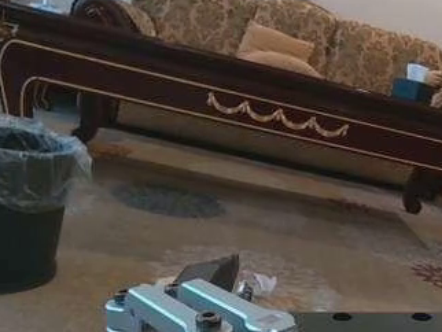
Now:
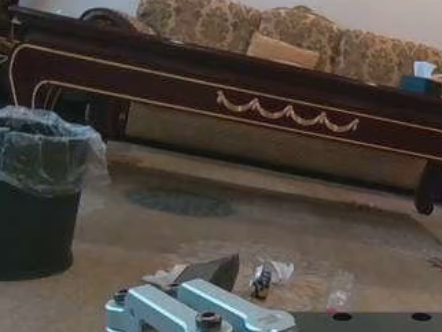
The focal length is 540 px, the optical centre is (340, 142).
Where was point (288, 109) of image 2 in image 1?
[279, 112]
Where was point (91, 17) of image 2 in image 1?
[84, 2]
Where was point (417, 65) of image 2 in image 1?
[411, 67]
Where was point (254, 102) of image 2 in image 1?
[244, 104]
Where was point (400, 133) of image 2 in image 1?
[389, 140]
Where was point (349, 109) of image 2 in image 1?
[339, 114]
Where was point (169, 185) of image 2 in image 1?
[158, 181]
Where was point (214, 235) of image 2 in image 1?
[200, 239]
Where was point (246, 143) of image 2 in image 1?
[237, 134]
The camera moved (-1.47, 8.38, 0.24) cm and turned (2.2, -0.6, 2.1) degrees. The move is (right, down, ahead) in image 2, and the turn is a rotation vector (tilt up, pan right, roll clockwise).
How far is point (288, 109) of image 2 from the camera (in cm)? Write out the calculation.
Match in image 1: (279, 112)
Lens distortion: small
Corrected for the turn = (279, 112) rotated by (-2.2, 0.6, -2.1) degrees = (284, 135)
Parallax in y = 135 - 109 = 26 px
Pixels from centre = 135 - 142 = -7 px
Depth = (focal length · move down - pixels from centre · move ahead) / parallax = (540 · 8.38 - (-7) · 0.24) / 26 = (4525.2 - (-1.68)) / 26 = 4526.88 / 26 = 174.1 cm
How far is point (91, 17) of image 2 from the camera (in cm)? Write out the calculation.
Match in image 1: (84, 2)
Lens distortion: small
Corrected for the turn = (84, 2) rotated by (-2.2, 0.6, -2.1) degrees = (89, 34)
Parallax in y = 34 - 17 = 17 px
Pixels from centre = 34 - 142 = -108 px
Depth = (focal length · move down - pixels from centre · move ahead) / parallax = (540 · 8.38 - (-108) · 0.24) / 17 = (4525.2 - (-25.92)) / 17 = 4551.12 / 17 = 267.7 cm
